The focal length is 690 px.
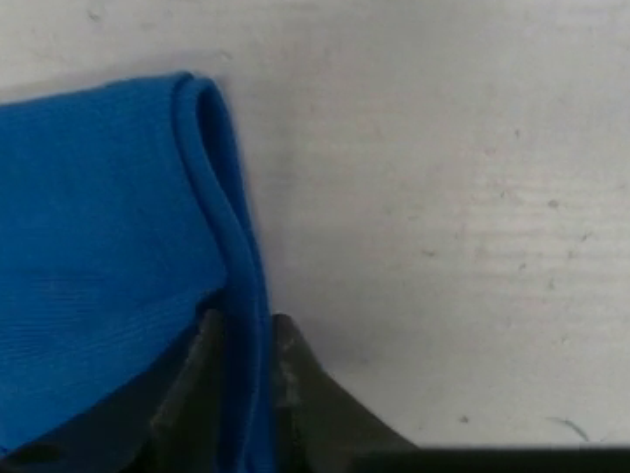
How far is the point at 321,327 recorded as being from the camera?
0.170 m

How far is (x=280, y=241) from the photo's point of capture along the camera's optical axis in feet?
0.541

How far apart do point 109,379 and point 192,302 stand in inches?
1.31

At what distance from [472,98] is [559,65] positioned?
1.8cm

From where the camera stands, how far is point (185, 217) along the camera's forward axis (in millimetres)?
155

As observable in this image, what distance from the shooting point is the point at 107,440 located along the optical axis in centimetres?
7.8

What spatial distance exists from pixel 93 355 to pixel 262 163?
0.066 meters

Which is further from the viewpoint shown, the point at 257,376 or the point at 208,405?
the point at 257,376

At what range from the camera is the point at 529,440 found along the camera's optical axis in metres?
0.173

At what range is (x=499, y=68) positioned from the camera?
0.483 ft

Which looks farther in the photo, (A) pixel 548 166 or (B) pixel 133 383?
(A) pixel 548 166

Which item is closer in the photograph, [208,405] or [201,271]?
[208,405]

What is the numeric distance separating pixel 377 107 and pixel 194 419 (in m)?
0.083

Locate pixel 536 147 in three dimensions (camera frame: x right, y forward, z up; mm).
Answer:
(48, 151, 19)

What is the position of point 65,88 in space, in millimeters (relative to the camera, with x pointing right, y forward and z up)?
(-59, 160, 35)

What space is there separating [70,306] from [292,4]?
91 millimetres

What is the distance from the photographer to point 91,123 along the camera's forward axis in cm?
15.2

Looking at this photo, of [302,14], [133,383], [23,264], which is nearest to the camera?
[133,383]

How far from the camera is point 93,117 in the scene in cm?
15.2

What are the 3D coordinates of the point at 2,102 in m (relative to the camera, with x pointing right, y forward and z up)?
(-0.076, 0.163, 0.033)

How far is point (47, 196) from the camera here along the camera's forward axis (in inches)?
6.35

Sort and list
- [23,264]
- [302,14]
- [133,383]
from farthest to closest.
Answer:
[23,264] > [302,14] > [133,383]

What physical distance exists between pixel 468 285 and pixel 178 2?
0.302 feet
